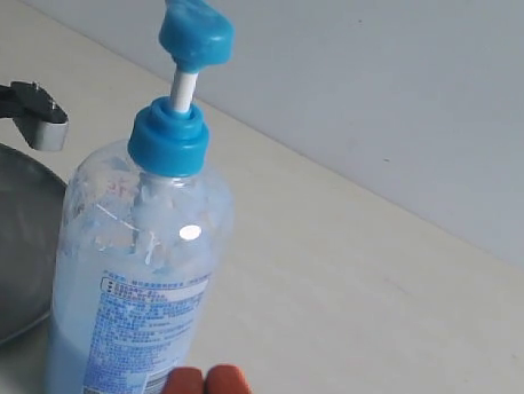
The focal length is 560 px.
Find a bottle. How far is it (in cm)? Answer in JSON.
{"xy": [136, 288], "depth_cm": 26.3}
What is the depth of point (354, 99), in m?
0.613
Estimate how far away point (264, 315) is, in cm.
47.4
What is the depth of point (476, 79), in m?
0.542
